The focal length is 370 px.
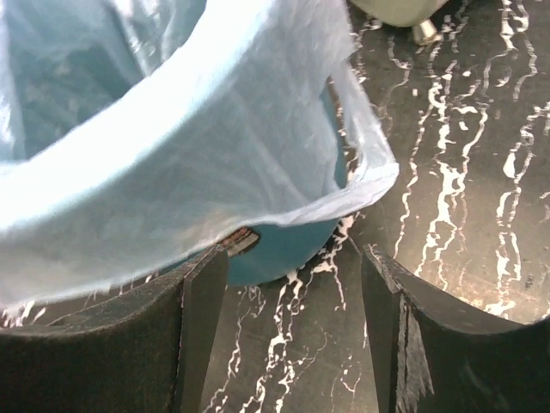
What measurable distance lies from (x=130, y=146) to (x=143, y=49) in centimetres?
17.2

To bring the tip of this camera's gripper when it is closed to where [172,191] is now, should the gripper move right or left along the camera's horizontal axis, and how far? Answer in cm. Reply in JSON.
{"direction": "left", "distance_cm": 4.4}

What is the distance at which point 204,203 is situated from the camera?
156mm

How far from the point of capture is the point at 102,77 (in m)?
0.27

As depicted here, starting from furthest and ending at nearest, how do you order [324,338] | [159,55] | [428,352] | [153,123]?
[324,338] → [159,55] → [153,123] → [428,352]

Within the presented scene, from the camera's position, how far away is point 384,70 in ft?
1.43

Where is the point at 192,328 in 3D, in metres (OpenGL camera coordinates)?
(-0.023, -0.034, -0.107)

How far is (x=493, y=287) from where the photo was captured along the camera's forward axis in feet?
1.04

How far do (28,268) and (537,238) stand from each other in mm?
374

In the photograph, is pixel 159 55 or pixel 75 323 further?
pixel 159 55

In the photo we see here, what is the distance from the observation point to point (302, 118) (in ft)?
0.57

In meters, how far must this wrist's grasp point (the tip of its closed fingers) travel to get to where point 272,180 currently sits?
0.04

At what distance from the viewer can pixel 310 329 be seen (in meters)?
0.36

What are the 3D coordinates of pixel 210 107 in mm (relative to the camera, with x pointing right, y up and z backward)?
(-21, 32, -125)

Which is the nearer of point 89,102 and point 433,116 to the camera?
point 89,102

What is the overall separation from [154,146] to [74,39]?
17.4 cm

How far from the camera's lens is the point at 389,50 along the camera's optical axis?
1.457 feet

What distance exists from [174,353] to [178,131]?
0.219 feet

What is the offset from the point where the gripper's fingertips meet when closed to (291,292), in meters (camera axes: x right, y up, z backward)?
(0.011, -0.069, -0.234)

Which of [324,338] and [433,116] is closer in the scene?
[324,338]

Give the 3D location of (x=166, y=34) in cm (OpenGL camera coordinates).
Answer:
(-7.2, 11.4, -25.6)

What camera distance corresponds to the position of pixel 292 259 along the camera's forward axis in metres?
0.34

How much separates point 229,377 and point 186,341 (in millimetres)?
304

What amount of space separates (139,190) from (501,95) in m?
0.39

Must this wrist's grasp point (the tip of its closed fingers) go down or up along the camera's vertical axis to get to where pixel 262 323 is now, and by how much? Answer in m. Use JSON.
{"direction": "down", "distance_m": 0.100}

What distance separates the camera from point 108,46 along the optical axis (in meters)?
0.26

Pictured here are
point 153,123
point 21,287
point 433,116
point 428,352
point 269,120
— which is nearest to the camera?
point 428,352
